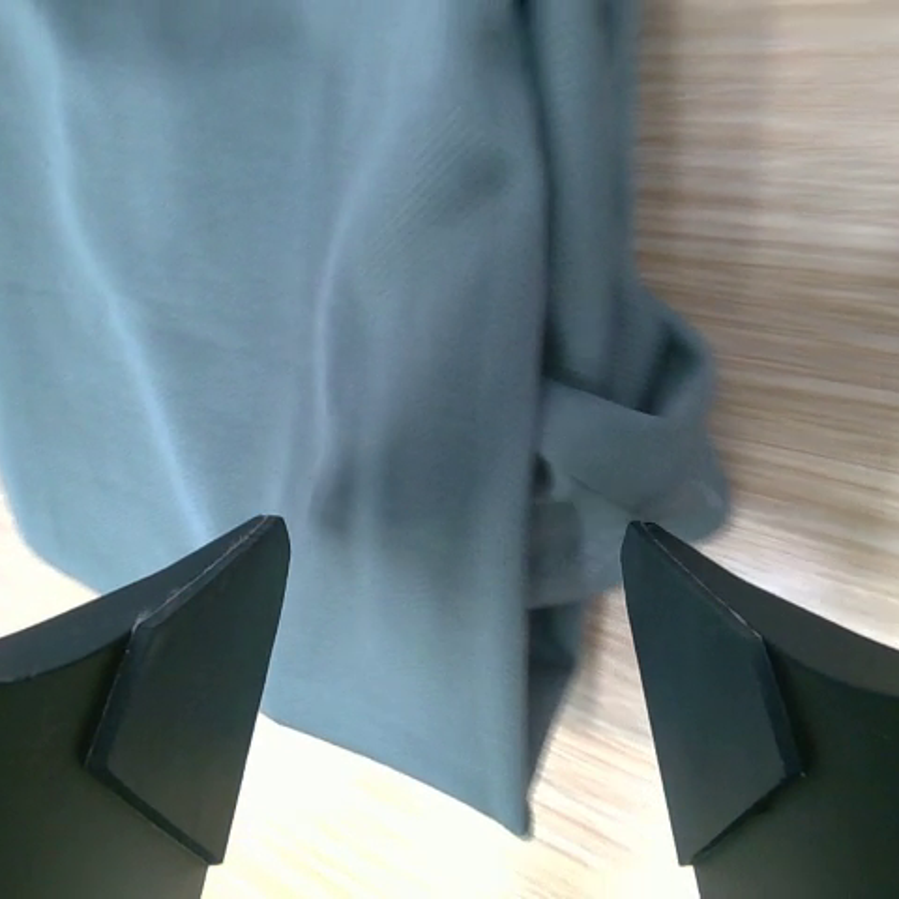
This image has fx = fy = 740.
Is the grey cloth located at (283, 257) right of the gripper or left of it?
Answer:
left
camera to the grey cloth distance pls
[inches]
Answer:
roughly 6.4 inches
